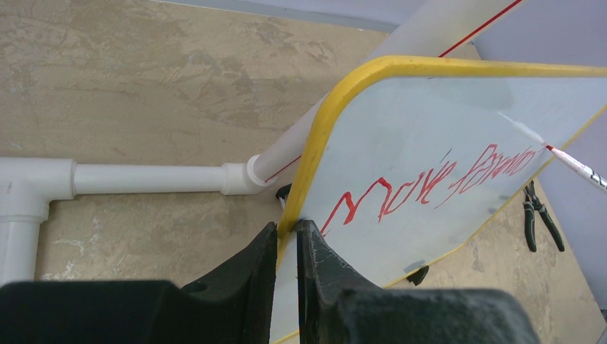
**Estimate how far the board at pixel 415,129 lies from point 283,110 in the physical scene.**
About 284 mm.

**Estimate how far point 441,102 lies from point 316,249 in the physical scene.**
About 88 mm.

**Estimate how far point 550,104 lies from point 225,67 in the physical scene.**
About 335 mm.

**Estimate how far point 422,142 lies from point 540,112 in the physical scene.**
About 123 mm.

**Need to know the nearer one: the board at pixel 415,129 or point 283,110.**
The board at pixel 415,129 is closest.

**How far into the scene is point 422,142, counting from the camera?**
About 157 mm.

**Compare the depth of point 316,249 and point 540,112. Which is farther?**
Point 540,112, I'd say.

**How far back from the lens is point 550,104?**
Estimated at 214 mm.

